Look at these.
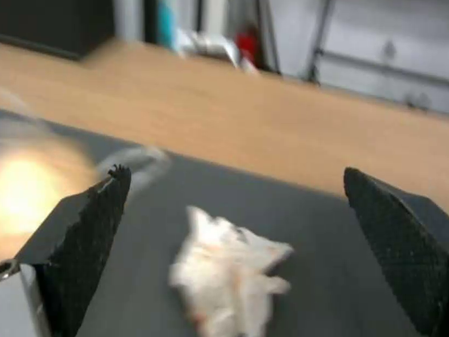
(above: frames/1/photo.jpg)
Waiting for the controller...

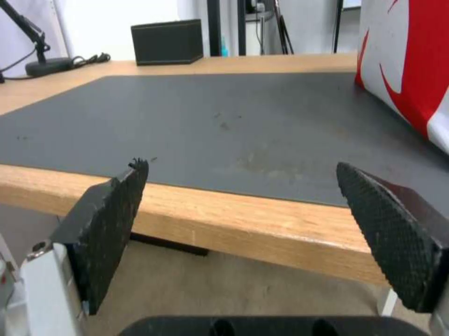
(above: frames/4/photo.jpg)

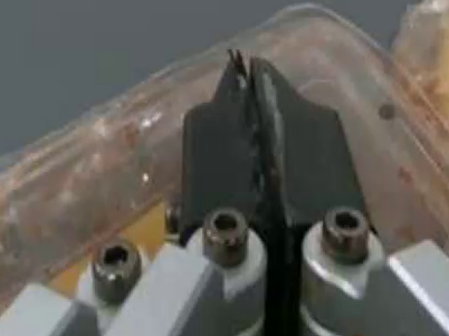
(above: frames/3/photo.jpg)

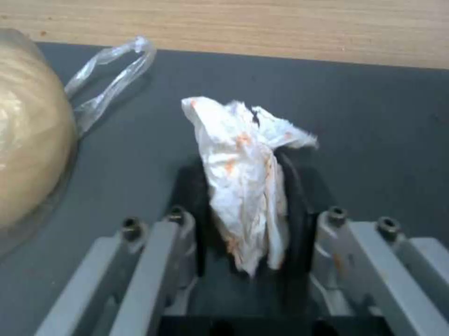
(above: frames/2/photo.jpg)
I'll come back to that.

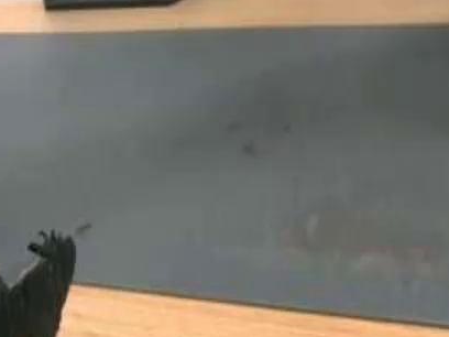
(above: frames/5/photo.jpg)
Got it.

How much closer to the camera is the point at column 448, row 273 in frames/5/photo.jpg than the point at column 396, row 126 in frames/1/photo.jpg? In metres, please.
0.176m

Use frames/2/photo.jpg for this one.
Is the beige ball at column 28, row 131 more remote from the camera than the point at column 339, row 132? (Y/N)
N

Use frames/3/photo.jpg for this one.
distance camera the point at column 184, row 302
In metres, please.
0.075m

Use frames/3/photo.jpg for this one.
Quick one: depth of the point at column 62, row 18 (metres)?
0.205m

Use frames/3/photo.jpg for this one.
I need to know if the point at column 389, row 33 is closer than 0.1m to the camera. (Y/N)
N

